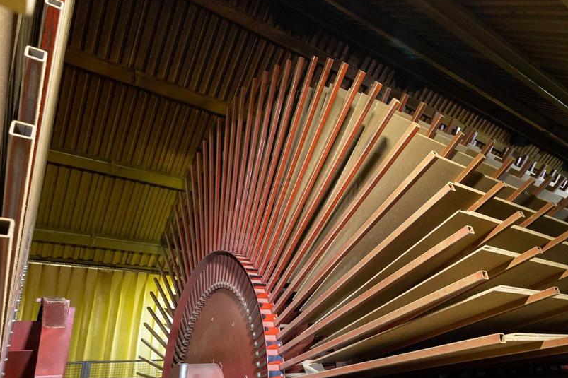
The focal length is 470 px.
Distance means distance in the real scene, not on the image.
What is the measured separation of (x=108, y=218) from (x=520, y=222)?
17.1 ft

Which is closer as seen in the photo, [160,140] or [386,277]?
[386,277]

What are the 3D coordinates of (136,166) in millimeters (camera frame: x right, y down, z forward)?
(-1577, -222, 5564)

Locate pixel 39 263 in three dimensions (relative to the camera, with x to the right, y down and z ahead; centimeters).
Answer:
(-279, 90, 595)

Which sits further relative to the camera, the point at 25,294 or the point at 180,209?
the point at 25,294

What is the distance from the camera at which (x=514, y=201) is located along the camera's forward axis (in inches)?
75.7

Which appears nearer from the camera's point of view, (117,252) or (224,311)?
(224,311)

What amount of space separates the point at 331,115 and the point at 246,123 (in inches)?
46.1

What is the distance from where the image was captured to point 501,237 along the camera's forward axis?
1549 mm

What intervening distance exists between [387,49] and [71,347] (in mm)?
5207

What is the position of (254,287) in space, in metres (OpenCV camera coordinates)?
(-0.14, 0.50, 2.38)

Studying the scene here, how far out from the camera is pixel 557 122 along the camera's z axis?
5.92 metres

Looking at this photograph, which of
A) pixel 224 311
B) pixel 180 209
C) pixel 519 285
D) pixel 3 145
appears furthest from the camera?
pixel 180 209

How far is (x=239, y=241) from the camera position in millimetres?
2821

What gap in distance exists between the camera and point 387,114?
5.90 ft

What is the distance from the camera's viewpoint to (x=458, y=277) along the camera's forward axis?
145cm

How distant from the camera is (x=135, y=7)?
4.40m

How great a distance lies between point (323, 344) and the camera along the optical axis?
188 centimetres

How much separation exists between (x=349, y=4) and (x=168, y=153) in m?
2.51

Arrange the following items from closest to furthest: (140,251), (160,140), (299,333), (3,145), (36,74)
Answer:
(36,74)
(3,145)
(299,333)
(160,140)
(140,251)

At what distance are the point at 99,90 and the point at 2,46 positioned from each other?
4271 millimetres

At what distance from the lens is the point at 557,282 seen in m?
1.65

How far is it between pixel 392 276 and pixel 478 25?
2.81 meters
